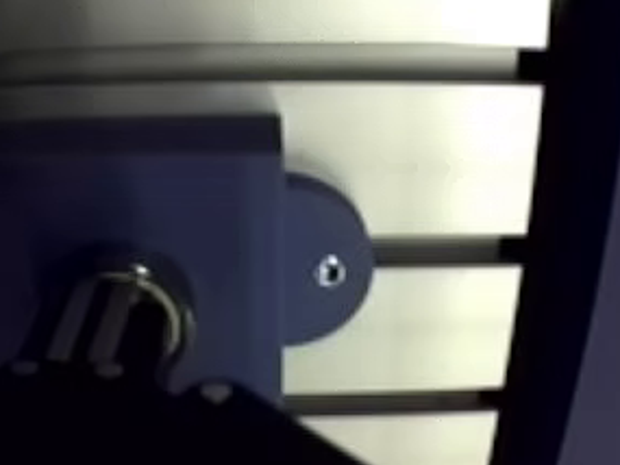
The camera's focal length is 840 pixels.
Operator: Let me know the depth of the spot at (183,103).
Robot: 19.3 cm
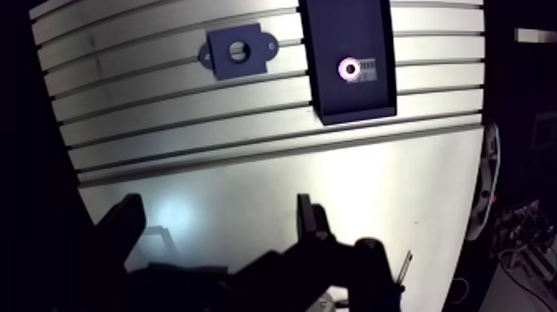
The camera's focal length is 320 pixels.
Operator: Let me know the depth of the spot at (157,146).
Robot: 51.7 cm
